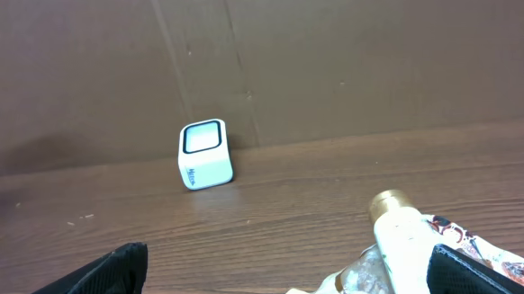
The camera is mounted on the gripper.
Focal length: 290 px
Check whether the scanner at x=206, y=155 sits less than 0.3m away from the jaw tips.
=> No.
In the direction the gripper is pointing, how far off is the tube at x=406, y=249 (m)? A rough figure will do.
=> 0.12m ahead.
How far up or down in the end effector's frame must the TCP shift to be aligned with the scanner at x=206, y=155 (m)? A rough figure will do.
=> It's 0.14m down in the gripper's frame.
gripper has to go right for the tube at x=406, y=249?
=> Yes.
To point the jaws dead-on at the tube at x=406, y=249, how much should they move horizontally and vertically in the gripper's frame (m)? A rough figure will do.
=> Shift 0.10m right and 0.11m down.
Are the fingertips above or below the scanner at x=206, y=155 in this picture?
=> In the picture, the fingertips are below the scanner at x=206, y=155.
